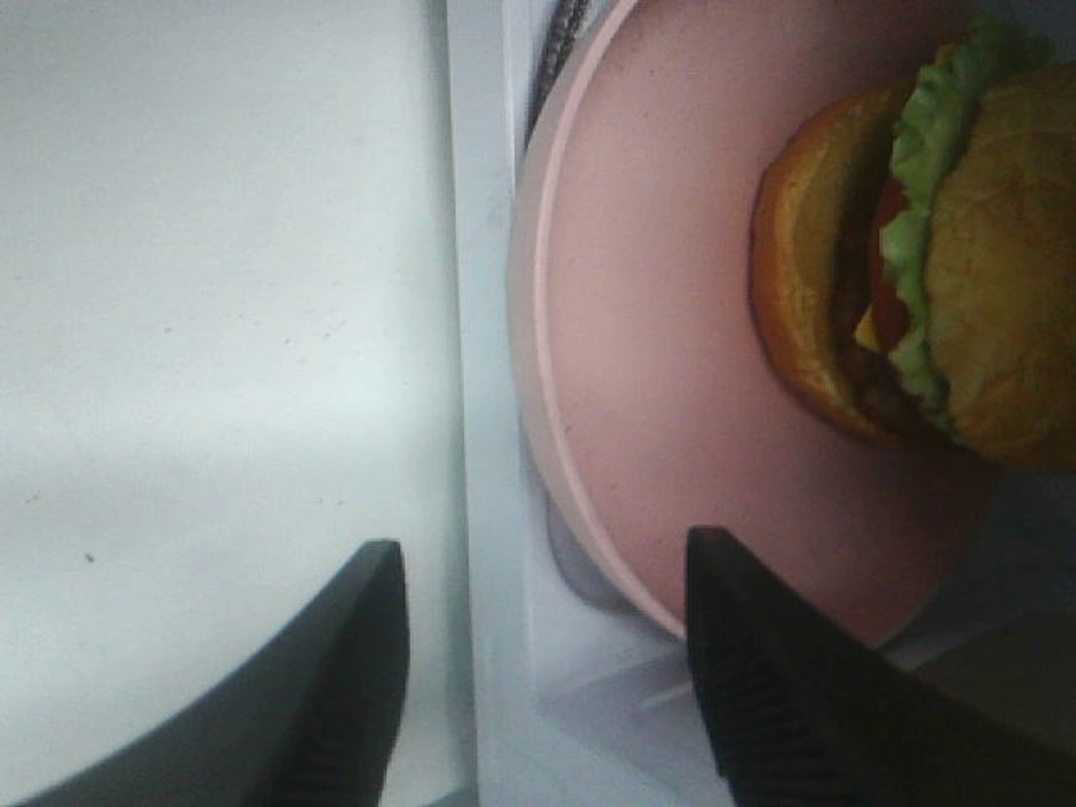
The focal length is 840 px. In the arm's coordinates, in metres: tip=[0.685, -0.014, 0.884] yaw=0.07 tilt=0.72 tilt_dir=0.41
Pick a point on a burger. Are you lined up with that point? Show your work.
Burger: pixel (959, 268)
Spot straight below the gripper: (224, 443)
Error right in the picture ≈ 0.117 m
Error up in the picture ≈ 0.046 m
Picture right, in the arm's axes = (cos(yaw), sin(yaw)) = (cos(0.07), sin(0.07)) = (0.998, 0.070)
Picture up, in the arm's axes = (-sin(yaw), cos(yaw)) = (-0.070, 0.998)
Move = error right × picture right + error up × picture up = 0.117 × (0.998, 0.070) + 0.046 × (-0.070, 0.998) = (0.114, 0.054) m
Goal = tip + move = (0.685, -0.014) + (0.114, 0.054) = (0.799, 0.040) m
Length of the move = √(0.114² + 0.054²) = 0.126 m
Lined up (within 0.02 m)? 0.126 ≥ 0.02, so no
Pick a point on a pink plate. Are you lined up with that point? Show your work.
Pink plate: pixel (675, 387)
Spot straight below the gripper: (224, 443)
Error right in the picture ≈ 0.098 m
Error up in the picture ≈ 0.013 m
Picture right, in the arm's axes = (cos(yaw), sin(yaw)) = (cos(0.07), sin(0.07)) = (0.998, 0.070)
Picture up, in the arm's axes = (-sin(yaw), cos(yaw)) = (-0.070, 0.998)
Move = error right × picture right + error up × picture up = 0.098 × (0.998, 0.070) + 0.013 × (-0.070, 0.998) = (0.097, 0.020) m
Goal = tip + move = (0.685, -0.014) + (0.097, 0.020) = (0.782, 0.006) m
Length of the move = √(0.097² + 0.020²) = 0.099 m
Lined up (within 0.02 m)? 0.099 ≥ 0.02, so no
